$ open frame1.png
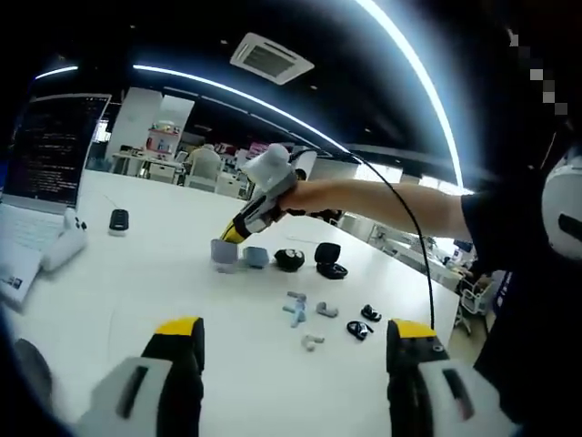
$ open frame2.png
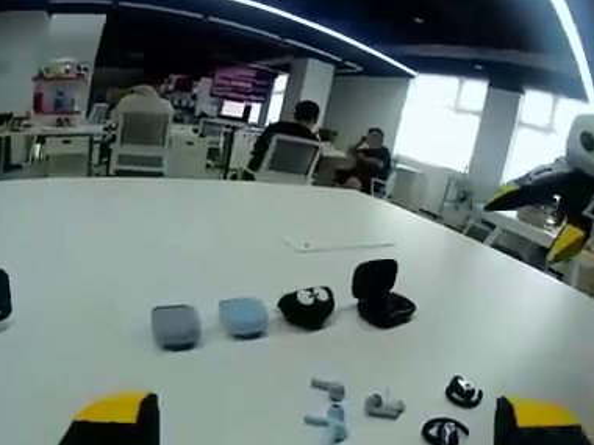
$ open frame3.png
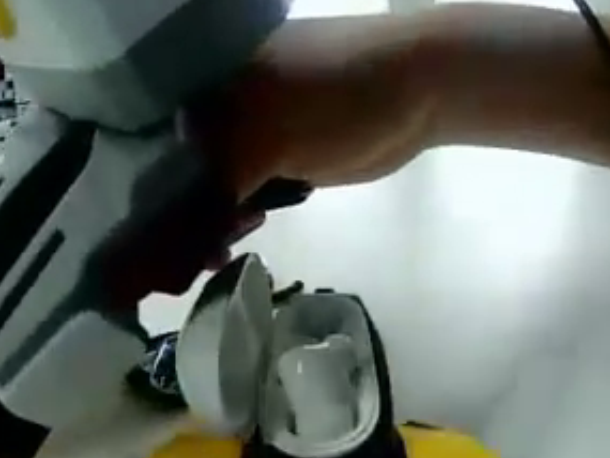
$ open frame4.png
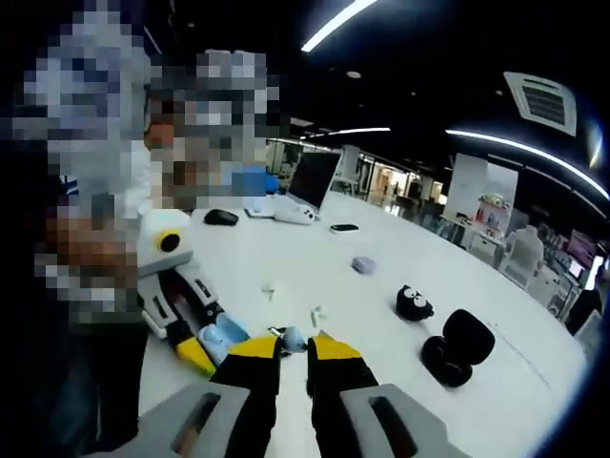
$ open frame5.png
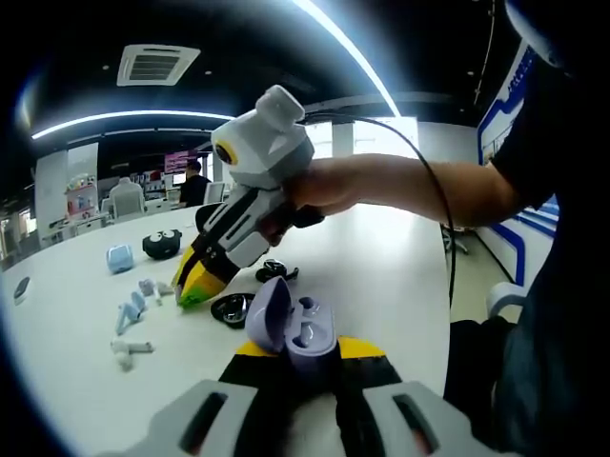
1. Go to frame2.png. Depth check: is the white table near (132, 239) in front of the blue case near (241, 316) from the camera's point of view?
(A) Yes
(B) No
(B)
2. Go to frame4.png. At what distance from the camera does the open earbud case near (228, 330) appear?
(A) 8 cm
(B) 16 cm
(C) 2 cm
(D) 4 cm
(B)
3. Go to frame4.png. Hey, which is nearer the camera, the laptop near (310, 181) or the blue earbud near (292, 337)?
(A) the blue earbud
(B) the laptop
(A)
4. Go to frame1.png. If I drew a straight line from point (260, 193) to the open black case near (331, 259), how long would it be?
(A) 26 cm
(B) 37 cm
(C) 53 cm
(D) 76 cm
(A)
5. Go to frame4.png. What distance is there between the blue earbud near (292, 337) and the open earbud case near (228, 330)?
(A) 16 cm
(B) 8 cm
(B)
